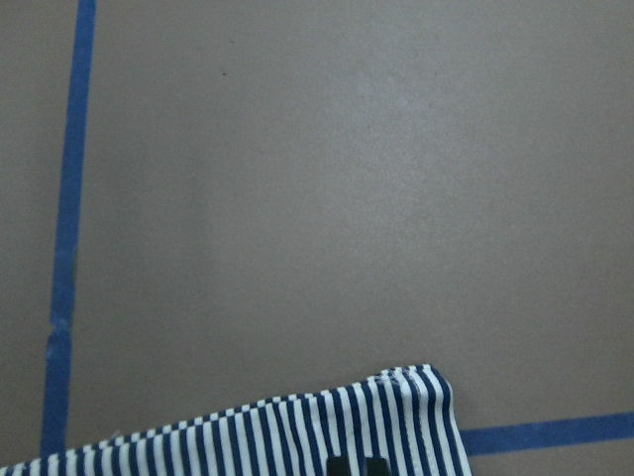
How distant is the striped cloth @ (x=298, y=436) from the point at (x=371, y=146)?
Roughly 5.4 in.
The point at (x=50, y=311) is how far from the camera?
Somewhere near 7.7 in.
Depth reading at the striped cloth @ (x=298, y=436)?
Maybe 7.0 in.
